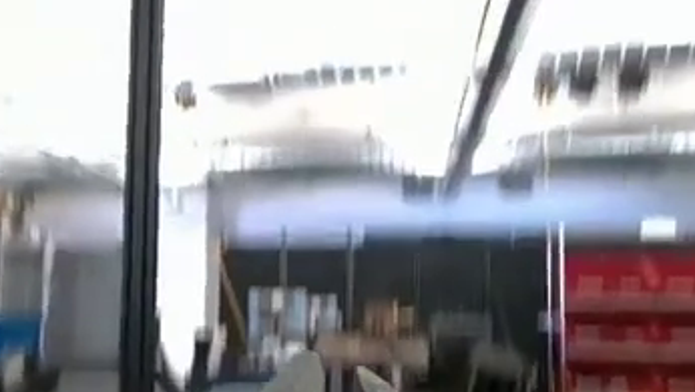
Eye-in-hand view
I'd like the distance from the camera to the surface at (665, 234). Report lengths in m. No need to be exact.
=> about 4.4 m
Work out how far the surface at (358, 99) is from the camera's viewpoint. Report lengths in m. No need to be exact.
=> about 4.4 m
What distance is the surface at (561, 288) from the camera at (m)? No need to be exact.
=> about 4.2 m
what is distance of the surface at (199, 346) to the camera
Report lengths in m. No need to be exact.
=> about 2.9 m
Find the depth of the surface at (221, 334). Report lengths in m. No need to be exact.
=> about 2.9 m
